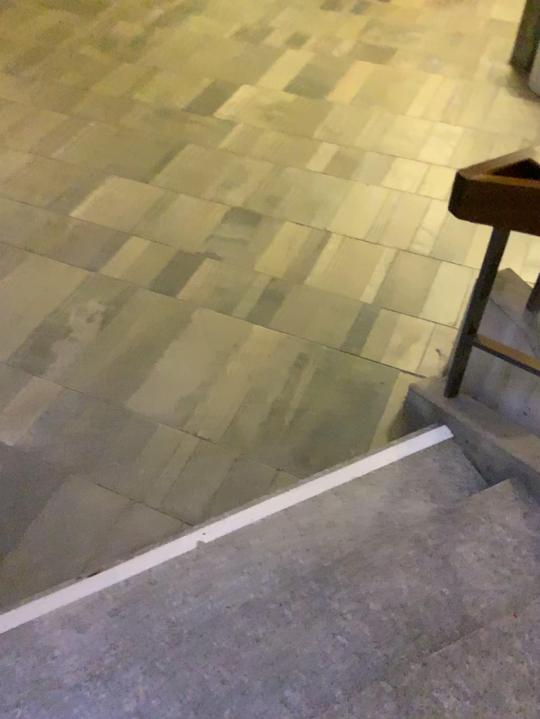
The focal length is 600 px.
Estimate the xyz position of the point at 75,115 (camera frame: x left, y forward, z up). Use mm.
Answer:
(1192, 3686, 1465)

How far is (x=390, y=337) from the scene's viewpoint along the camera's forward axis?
2461 mm

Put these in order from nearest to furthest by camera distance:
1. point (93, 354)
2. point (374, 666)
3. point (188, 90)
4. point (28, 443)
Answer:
point (374, 666) < point (28, 443) < point (93, 354) < point (188, 90)

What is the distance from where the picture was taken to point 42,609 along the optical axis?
5.36 feet

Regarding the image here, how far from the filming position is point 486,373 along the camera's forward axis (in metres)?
2.04

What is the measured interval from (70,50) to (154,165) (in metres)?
1.70

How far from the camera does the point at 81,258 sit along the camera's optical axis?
9.24 ft

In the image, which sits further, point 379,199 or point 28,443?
point 379,199

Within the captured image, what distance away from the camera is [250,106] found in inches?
146

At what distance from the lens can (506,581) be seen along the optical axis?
149 centimetres

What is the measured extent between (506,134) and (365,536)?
2699 mm

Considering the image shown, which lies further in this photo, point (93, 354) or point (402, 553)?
point (93, 354)

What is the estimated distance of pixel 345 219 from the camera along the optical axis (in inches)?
117

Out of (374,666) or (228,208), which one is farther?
(228,208)

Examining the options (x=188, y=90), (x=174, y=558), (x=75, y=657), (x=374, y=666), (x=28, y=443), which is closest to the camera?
(x=374, y=666)

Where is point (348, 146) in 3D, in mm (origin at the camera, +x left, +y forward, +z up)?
(-456, 3400, 1175)

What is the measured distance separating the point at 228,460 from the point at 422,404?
2.41 ft

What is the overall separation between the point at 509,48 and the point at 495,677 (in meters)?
4.14

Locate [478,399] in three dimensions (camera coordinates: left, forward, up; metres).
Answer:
(-0.73, 2.09, -0.16)

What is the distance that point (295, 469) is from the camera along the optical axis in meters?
2.07

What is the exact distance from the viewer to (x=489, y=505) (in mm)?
1635

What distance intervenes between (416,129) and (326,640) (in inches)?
117

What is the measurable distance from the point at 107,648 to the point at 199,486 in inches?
23.9
